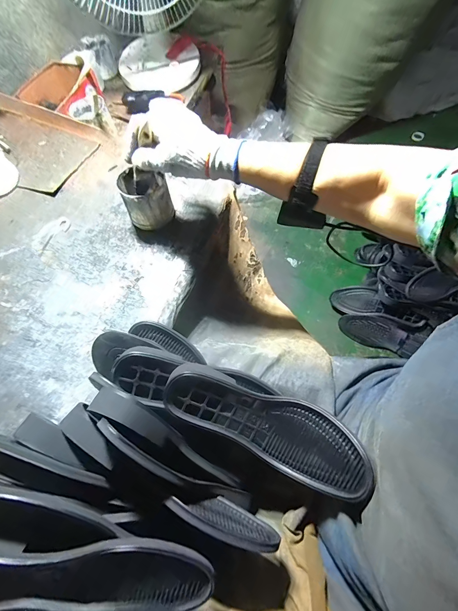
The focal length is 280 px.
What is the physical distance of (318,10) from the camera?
1.065 m

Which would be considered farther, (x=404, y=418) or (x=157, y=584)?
(x=157, y=584)

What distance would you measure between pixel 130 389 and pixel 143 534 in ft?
0.540

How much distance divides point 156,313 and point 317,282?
801mm

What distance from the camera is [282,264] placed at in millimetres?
1155

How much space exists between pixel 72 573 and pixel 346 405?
0.386 metres

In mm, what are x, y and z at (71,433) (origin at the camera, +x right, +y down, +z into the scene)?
(-180, 146, 325)

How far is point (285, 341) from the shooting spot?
546 mm

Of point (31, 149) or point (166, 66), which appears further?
point (166, 66)

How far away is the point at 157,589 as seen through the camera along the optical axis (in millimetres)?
310

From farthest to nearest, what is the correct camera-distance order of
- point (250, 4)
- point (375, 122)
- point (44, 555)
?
point (375, 122)
point (250, 4)
point (44, 555)

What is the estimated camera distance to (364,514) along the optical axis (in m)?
0.303

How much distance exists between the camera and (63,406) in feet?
1.393

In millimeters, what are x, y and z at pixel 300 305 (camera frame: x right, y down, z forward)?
(269, -1, 1064)

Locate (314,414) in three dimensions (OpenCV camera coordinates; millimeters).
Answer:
(108, 139, 363)

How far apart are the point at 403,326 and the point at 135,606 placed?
96.9cm

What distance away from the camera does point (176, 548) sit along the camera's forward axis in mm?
305

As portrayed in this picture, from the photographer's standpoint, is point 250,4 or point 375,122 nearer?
point 250,4

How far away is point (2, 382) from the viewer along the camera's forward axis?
448 mm

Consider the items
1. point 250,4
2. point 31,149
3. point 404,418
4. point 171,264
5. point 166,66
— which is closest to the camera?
point 404,418

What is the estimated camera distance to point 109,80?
89.9cm

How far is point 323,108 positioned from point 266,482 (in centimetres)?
152.0

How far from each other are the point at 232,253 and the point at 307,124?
117.0 centimetres
